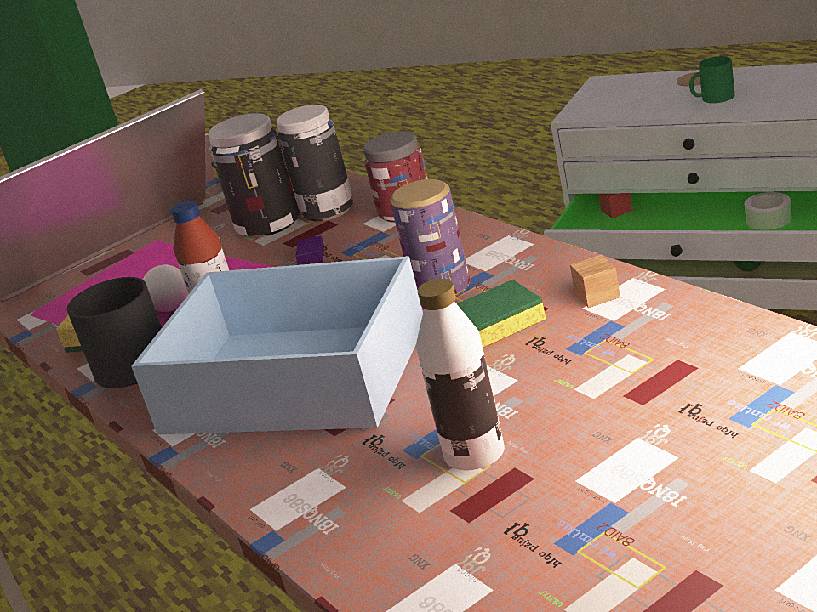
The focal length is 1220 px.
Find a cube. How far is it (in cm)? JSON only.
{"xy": [595, 280], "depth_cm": 125.5}
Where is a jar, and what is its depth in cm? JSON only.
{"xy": [253, 175], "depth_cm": 157.2}
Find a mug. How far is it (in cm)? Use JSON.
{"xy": [114, 329], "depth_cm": 130.5}
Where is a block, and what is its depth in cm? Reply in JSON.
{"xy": [310, 251], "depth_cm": 150.3}
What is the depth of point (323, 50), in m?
5.480
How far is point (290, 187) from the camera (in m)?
1.621
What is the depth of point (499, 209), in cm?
381.9
